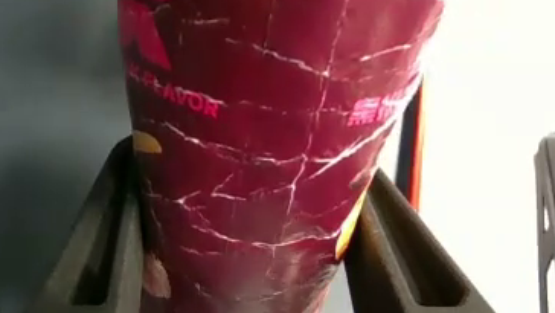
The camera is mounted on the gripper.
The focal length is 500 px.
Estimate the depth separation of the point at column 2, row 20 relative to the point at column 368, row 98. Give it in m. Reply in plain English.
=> Relative to the point at column 368, row 98, the point at column 2, row 20 is further back by 0.184 meters.
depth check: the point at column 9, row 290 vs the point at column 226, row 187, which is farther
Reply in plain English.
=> In this photo, of the point at column 9, row 290 and the point at column 226, row 187, the more distant one is the point at column 9, row 290.
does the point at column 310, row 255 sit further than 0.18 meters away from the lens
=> no
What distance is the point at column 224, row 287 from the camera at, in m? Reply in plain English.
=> Looking through the camera, the point at column 224, row 287 is about 0.102 meters away.
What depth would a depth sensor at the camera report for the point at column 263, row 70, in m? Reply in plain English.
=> The image puts the point at column 263, row 70 at a depth of 0.074 meters.
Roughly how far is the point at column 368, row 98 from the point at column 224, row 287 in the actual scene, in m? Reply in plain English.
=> The direct distance between the point at column 368, row 98 and the point at column 224, row 287 works out to 0.049 meters.
